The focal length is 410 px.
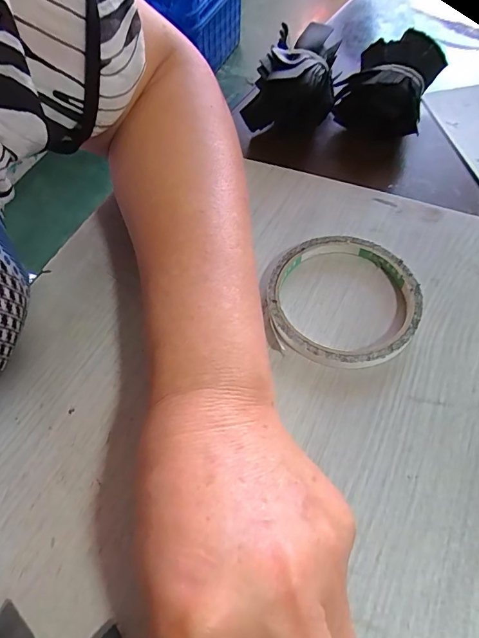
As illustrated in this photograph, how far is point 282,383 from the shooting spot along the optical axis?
0.743 ft

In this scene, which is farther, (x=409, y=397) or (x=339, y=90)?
(x=339, y=90)

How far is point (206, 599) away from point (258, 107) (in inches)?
12.47

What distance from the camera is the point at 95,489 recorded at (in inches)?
8.06

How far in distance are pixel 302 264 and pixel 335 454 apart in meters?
0.119

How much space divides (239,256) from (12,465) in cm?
15.9

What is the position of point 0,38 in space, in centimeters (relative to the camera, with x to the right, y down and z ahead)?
(-9.3, -10.9, 16.0)

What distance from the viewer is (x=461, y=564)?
0.584 feet

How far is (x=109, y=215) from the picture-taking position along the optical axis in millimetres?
294

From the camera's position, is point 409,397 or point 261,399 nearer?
point 261,399

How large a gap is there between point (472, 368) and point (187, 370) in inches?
6.12

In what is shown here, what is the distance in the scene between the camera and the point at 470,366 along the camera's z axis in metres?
0.223

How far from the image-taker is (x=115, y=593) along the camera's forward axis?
18.0 cm

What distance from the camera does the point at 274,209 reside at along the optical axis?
0.296 metres

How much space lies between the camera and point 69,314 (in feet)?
0.843

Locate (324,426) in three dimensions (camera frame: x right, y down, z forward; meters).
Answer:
(0.044, 0.056, 0.212)

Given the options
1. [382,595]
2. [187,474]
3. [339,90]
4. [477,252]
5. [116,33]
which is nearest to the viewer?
[187,474]

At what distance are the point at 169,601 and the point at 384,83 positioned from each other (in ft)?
1.110

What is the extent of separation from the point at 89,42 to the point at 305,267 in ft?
0.550

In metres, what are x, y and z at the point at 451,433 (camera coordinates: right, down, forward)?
(0.106, 0.057, 0.206)

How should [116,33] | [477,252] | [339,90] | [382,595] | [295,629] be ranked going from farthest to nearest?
[339,90] > [477,252] > [116,33] > [382,595] > [295,629]

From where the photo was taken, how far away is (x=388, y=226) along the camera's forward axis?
278 millimetres

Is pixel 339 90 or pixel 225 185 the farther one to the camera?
pixel 339 90
